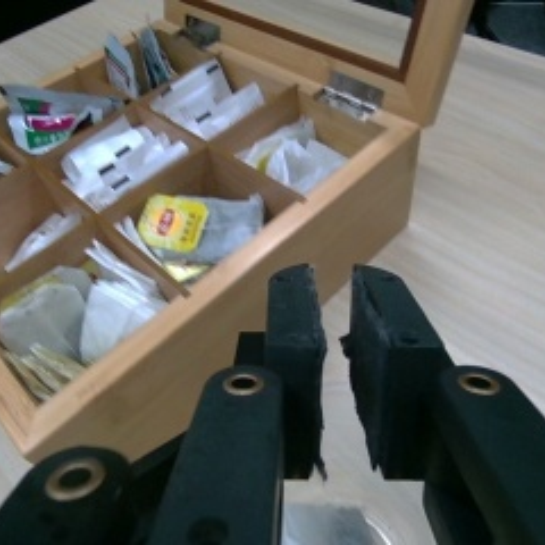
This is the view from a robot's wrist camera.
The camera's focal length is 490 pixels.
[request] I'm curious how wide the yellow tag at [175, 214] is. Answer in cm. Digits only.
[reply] 3.0
